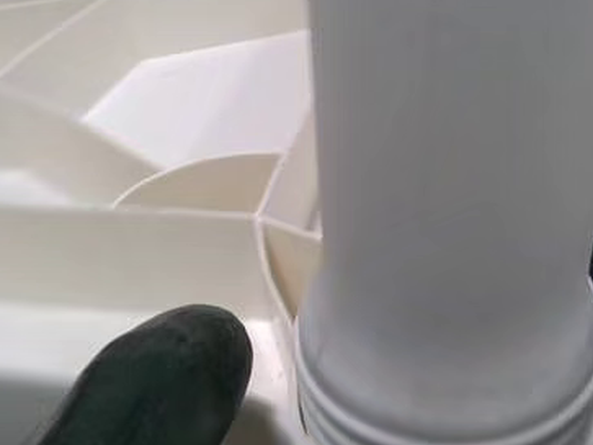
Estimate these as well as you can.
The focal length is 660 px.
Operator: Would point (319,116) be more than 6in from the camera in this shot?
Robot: Nope.
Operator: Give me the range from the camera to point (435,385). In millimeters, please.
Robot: 77mm.
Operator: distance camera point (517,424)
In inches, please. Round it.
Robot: 3in.
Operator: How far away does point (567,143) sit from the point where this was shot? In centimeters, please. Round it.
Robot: 6cm.
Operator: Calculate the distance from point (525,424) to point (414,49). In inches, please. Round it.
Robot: 2in.
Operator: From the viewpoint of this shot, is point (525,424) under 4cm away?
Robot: Nope.
